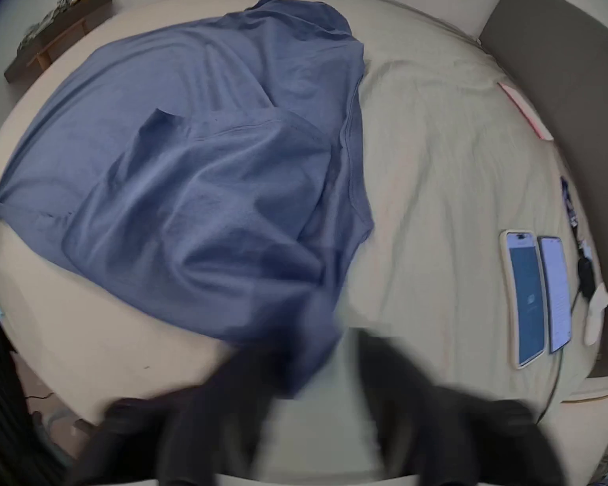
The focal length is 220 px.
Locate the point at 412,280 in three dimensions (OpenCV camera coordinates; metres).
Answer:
(0.079, 0.028, 0.149)

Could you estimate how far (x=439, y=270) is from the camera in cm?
15.3

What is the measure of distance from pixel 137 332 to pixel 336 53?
38.0 cm

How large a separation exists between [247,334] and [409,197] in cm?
16.0

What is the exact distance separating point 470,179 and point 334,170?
0.518 ft

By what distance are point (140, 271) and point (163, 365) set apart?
0.063m

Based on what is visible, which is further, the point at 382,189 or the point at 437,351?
the point at 382,189

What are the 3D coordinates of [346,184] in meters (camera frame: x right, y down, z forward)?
(0.032, -0.045, 0.164)

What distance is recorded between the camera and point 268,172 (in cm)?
14.6

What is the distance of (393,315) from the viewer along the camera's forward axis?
0.140 metres

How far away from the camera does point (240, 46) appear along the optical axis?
0.775 feet

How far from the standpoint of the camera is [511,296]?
5.90 inches

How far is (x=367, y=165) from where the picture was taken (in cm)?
17.8

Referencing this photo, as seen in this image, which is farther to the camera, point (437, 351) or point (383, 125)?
point (383, 125)

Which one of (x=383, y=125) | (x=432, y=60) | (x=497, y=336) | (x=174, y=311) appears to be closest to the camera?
(x=174, y=311)

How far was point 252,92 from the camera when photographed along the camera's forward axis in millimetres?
196

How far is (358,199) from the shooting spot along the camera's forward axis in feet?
0.537

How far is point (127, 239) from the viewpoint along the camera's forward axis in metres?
0.127

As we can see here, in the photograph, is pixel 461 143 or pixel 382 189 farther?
pixel 461 143

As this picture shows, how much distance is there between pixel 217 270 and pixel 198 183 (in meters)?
0.057

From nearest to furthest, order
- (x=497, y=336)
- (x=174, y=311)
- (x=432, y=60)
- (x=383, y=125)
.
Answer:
(x=174, y=311) → (x=497, y=336) → (x=383, y=125) → (x=432, y=60)

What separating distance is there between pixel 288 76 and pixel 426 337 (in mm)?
292

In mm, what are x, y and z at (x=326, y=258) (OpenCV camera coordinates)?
(14, 10, 143)
